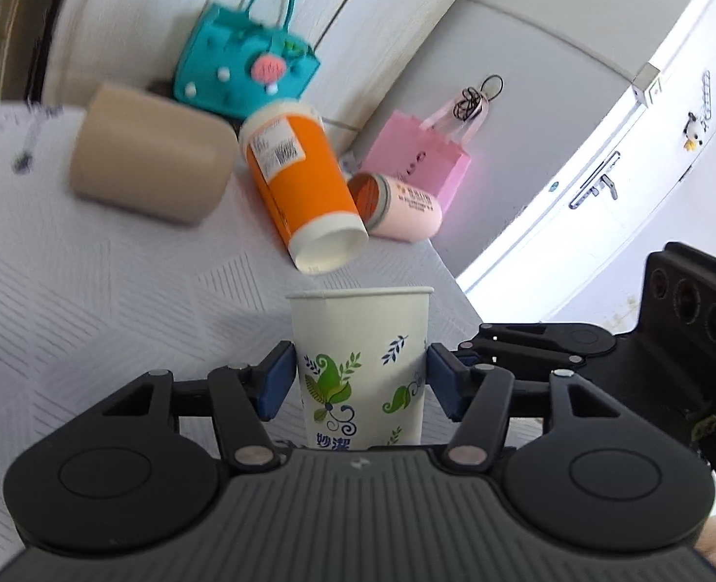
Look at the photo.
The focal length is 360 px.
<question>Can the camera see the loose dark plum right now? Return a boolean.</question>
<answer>False</answer>
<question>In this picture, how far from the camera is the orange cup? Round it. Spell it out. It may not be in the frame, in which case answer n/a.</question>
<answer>Twenty-five centimetres.</answer>
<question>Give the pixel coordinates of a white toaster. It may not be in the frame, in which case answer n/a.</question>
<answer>n/a</answer>
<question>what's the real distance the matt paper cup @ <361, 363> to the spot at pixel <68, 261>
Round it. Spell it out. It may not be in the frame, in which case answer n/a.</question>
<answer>Seventeen centimetres.</answer>
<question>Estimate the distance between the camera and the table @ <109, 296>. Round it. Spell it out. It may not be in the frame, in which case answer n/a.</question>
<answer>Seventeen centimetres.</answer>
